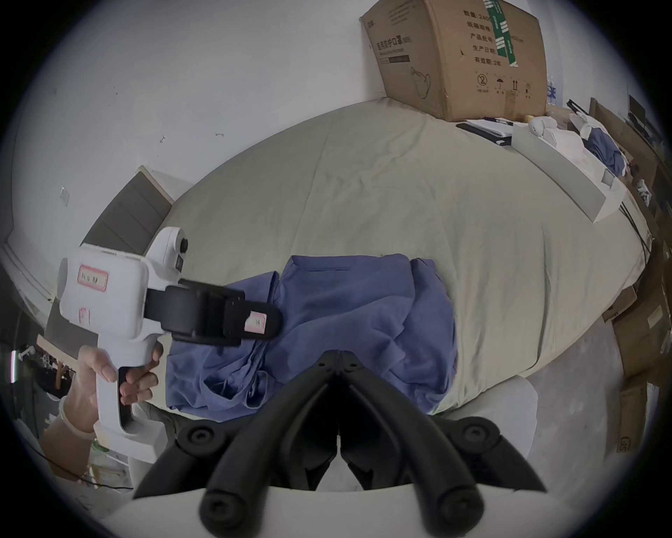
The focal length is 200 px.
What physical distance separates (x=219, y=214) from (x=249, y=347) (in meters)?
0.448

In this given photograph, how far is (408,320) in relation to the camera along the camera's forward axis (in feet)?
0.615

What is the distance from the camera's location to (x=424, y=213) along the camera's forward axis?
26.0 cm

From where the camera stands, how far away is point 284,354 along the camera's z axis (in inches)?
7.63

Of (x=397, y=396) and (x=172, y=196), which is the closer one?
(x=397, y=396)

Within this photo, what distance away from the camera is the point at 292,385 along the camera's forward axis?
70mm

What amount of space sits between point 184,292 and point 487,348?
26.8 centimetres

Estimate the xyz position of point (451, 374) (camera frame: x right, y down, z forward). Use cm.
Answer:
(10.4, 9.4, 14.4)

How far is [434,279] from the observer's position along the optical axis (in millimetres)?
196

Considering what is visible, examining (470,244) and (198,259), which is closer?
(470,244)

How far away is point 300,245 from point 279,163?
1.297 feet

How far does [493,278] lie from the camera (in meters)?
0.179

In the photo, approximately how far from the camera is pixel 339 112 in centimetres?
74.8

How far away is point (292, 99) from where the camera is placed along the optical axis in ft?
2.479

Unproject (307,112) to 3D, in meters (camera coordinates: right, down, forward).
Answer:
(-0.146, -0.818, 0.825)

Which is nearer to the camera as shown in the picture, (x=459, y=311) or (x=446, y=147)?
(x=459, y=311)

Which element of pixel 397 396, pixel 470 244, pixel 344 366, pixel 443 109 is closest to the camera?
pixel 397 396

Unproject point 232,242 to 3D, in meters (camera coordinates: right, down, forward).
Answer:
(-0.216, -0.056, 0.378)

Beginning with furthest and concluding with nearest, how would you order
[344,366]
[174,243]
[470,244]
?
[470,244], [174,243], [344,366]

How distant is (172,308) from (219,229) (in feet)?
1.256

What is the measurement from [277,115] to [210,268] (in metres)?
0.921

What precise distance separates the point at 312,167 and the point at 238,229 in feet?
0.743

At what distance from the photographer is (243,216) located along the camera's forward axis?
1.379 feet
